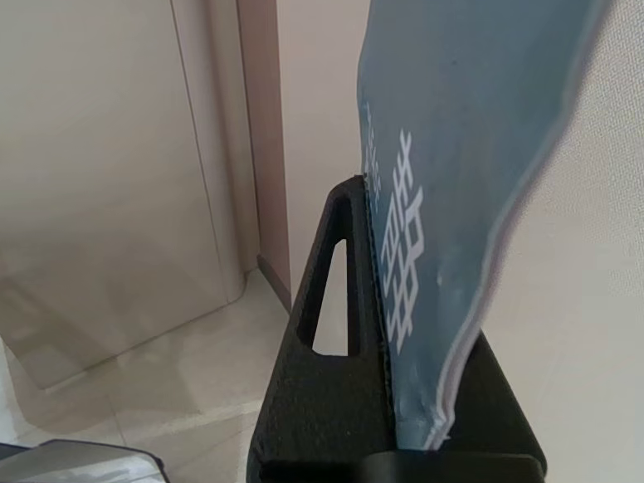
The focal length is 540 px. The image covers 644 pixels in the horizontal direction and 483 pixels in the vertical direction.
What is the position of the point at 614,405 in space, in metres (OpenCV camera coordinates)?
(0.181, 0.101, 0.334)

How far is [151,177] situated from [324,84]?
494mm

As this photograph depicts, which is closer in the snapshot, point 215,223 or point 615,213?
point 615,213

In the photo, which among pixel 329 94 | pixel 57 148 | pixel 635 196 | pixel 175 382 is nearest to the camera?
pixel 635 196

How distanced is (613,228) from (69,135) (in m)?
0.696

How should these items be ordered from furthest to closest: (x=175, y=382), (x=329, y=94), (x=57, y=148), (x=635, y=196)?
(x=175, y=382) > (x=57, y=148) > (x=329, y=94) > (x=635, y=196)

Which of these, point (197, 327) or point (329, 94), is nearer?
point (329, 94)

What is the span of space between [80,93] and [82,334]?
1.553 feet

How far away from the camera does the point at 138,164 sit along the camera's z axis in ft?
2.728

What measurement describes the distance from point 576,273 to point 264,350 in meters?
0.802

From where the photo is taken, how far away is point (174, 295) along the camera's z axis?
105.6 cm

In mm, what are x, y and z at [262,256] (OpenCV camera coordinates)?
(-128, 31, 1143)

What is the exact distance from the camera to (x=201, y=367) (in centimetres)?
103.4

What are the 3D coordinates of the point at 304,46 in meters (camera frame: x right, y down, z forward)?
(-0.015, -0.167, 0.452)

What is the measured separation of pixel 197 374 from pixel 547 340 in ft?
2.604

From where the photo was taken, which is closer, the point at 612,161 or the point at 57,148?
the point at 612,161

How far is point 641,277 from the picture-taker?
0.273 m

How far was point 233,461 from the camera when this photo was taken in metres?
0.923

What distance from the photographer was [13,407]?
101.6cm

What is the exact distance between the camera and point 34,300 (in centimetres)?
87.0

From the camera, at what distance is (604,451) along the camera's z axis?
363mm

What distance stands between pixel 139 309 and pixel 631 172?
93.9cm

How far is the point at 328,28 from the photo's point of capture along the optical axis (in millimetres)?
416
